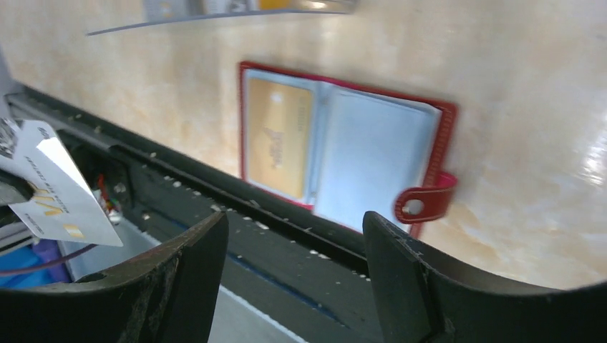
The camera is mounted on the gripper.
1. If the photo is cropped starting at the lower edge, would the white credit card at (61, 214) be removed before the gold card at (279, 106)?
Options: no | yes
yes
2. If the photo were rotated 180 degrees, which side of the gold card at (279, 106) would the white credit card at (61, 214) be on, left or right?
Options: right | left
right
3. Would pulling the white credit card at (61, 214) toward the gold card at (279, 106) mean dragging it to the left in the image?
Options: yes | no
no
